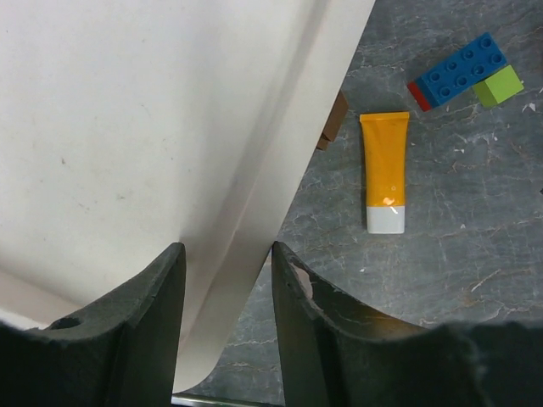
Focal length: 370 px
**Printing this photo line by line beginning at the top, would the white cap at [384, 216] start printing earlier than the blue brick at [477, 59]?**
no

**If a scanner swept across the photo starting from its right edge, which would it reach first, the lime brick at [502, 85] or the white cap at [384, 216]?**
the lime brick

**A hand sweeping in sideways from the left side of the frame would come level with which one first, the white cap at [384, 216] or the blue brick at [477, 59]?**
the white cap

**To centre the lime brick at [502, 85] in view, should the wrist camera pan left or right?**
right

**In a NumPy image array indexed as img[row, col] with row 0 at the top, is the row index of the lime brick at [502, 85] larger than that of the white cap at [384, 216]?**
no

